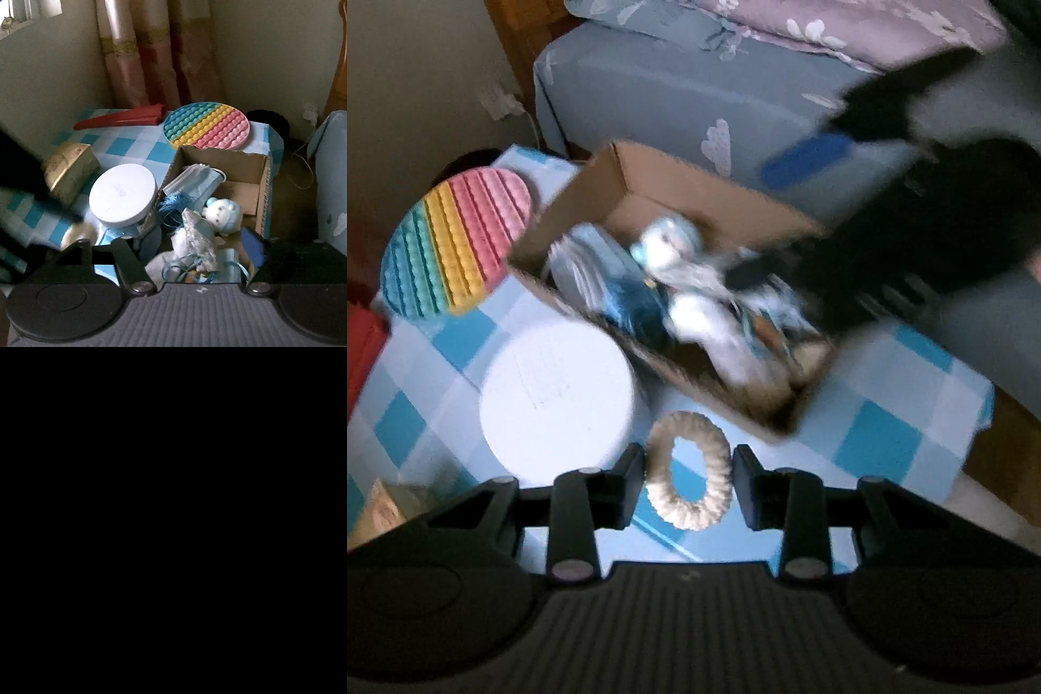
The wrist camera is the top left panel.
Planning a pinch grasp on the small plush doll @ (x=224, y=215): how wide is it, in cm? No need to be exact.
5
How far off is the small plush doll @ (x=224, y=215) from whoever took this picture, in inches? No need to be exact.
9
